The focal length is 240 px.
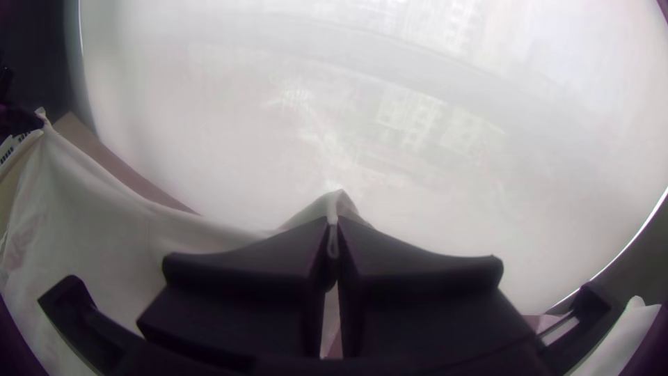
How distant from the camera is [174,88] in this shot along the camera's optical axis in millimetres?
369

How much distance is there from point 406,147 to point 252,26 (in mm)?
300

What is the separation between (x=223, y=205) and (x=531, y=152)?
0.442 m

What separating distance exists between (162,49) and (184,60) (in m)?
0.087

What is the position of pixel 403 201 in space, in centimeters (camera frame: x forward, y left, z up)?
(31.4, -9.4, -5.7)

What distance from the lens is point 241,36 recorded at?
12.91 inches

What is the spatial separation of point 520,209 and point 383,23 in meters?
0.345

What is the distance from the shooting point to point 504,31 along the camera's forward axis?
0.776ft

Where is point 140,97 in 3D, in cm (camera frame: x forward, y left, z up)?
(37.4, 41.8, 13.4)

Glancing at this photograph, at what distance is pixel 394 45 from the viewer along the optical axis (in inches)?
11.53

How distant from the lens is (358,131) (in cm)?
33.0

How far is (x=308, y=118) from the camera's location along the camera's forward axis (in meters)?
0.337

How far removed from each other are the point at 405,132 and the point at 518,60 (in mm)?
207

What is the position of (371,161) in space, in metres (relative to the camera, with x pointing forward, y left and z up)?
(0.325, -0.051, -0.002)

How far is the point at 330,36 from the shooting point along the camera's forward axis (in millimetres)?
306

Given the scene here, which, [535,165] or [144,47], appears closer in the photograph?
[535,165]

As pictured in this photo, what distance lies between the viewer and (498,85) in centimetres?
26.5

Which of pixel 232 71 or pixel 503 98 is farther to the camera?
pixel 232 71

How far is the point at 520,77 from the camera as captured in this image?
0.812 ft

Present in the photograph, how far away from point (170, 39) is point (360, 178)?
18.08 inches
